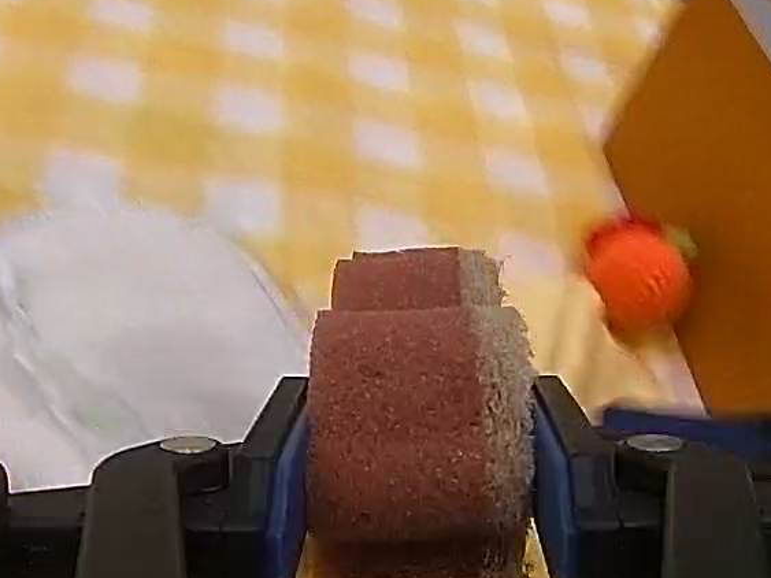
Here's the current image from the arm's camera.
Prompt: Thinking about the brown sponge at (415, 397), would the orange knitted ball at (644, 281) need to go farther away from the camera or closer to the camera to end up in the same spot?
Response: closer

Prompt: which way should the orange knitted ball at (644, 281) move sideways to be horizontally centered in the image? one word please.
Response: left

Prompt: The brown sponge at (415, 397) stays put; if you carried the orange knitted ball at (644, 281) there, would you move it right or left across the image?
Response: left

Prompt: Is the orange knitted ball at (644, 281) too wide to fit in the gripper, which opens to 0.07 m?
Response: no

